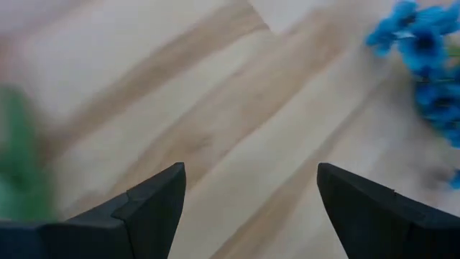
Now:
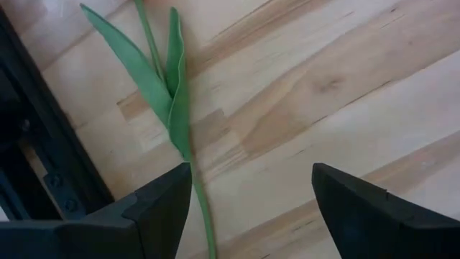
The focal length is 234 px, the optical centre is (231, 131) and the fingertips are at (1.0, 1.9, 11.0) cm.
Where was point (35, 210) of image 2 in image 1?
out of view
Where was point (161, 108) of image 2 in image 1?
[8, 207]
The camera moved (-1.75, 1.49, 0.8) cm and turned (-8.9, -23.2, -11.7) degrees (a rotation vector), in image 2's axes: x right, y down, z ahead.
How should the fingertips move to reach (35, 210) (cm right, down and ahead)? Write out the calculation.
Same point in image 1: out of view, so can't triangulate
Depth by eye ≈ 18.0 cm
Right of the camera ≈ -15.4 cm
Down from the camera ≈ 6.1 cm
From the fingertips = (right, down, depth) - fingertips = (-15.4, 6.1, 18.0) - (1.0, 1.9, 11.0) = (-16.4, 4.2, 7.0) cm
Would closing now pinch that exact spot? no
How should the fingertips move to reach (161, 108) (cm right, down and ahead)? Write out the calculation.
Same point in image 1: (8, 207)
Lens distortion: small
Corrected for the turn = (8, 207) rotated by (8.9, 23.2, 11.7) degrees = (142, 129)
Disparity in y = 129 - 108 = 21 px
Pixels from centre = 129 - 131 = -2 px
Depth = (focal length × move down - pixels from centre × move ahead) / disparity = (234 × 1.49 - (-2) × 0.8) / 21 = (348.66 - (-1.6)) / 21 = 350.26 / 21 = 16.7 cm
Right of the camera = (x - centre x) × depth / focal length = (161 - 231) × 16.7 / 234 = -5.0 cm
Down from the camera = (y - centre y) × depth / focal length = (108 - 131) × 16.7 / 234 = -1.6 cm
From the fingertips = (right, down, depth) - fingertips = (-5.0, -1.6, 16.7) - (1.0, 1.9, 11.0) = (-6.0, -3.5, 5.7) cm
Would closing now pinch that exact spot? no
